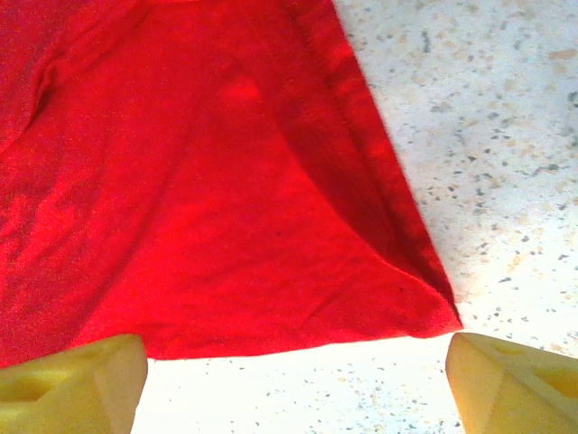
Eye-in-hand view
**Give me the in-plane correction for aiming the gripper at the red cloth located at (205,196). I need it in inches. Tell me briefly.**
1.8 inches to the left and 0.1 inches up, roughly.

**Find the distance between the red cloth and the camera. I need it in inches. Tell me briefly.**
Depth: 7.1 inches.

